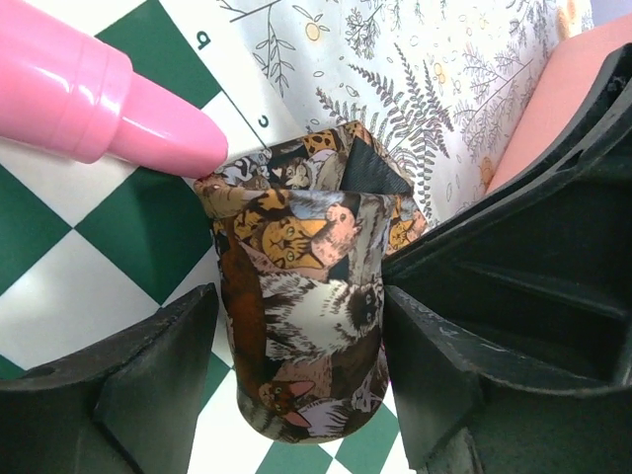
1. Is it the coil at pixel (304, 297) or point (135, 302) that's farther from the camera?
Farther: point (135, 302)
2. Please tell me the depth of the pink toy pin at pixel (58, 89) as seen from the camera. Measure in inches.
The camera is 3.7in from the pink toy pin at pixel (58, 89).
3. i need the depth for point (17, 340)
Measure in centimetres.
Its depth is about 11.1cm.
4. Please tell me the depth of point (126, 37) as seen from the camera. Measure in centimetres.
Roughly 13.4cm.
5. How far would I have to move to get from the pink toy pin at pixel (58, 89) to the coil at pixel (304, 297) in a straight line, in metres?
Best guess: 0.075m.
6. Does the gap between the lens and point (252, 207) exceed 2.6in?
yes
